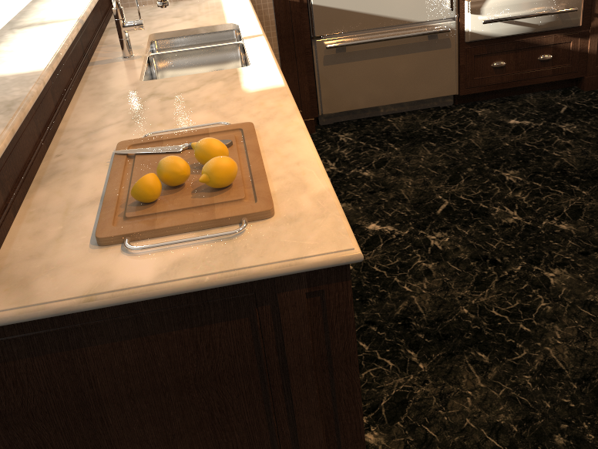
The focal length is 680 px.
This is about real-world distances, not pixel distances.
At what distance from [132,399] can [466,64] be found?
3358 millimetres

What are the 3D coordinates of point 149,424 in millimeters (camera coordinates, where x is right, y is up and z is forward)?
(-321, -429, 1512)

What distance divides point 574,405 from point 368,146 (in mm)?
2169

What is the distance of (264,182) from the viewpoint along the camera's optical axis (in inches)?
62.5

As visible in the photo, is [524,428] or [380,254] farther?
[380,254]

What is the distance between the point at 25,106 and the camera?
1777mm

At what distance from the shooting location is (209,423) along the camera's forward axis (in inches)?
60.5

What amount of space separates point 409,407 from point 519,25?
281cm

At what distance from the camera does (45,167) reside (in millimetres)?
1865

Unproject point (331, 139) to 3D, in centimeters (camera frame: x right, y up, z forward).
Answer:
(20, 52, 414)

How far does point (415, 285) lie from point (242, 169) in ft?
4.21

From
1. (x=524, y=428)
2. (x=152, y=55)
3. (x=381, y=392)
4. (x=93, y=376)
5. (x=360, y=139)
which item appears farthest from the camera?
(x=360, y=139)

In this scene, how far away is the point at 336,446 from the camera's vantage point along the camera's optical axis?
1609 millimetres

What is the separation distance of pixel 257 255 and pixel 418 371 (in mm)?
1173

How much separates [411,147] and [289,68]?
0.88 m

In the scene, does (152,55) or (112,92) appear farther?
(152,55)

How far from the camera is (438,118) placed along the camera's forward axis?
4.25 meters

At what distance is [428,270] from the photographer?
2.83 metres

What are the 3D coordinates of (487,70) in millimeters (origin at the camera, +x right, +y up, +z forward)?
(1201, 979, 4246)

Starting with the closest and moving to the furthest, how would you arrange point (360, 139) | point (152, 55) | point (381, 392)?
point (381, 392) → point (152, 55) → point (360, 139)

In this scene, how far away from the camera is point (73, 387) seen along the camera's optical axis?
143 cm

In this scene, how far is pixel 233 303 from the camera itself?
1393 millimetres

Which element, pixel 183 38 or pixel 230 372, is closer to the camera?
pixel 230 372
